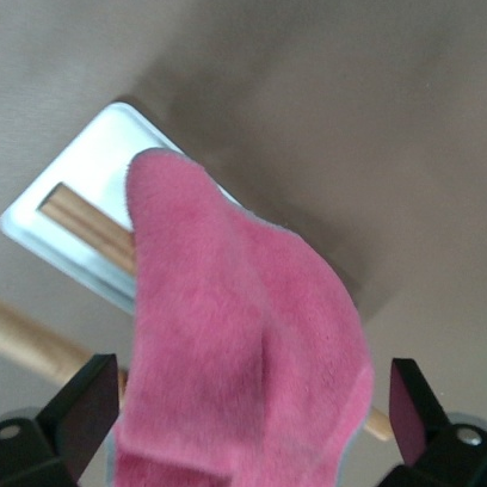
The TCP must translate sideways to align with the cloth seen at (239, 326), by 9 mm left.
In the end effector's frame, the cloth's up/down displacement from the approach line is 9 mm up.
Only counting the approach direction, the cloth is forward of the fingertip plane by 36 mm.
